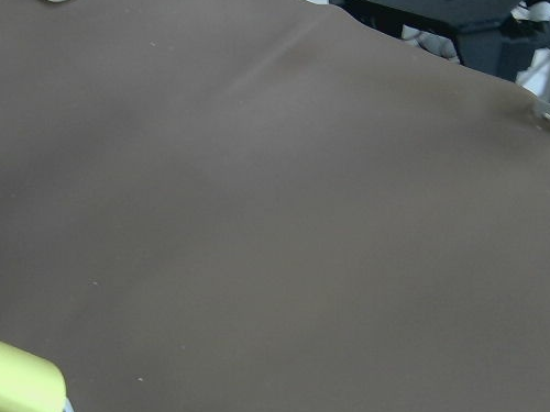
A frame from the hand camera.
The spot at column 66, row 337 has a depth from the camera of forty-seven centimetres.
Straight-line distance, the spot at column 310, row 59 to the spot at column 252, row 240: twenty-nine centimetres.
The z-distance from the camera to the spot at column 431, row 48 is seventy-two centimetres.
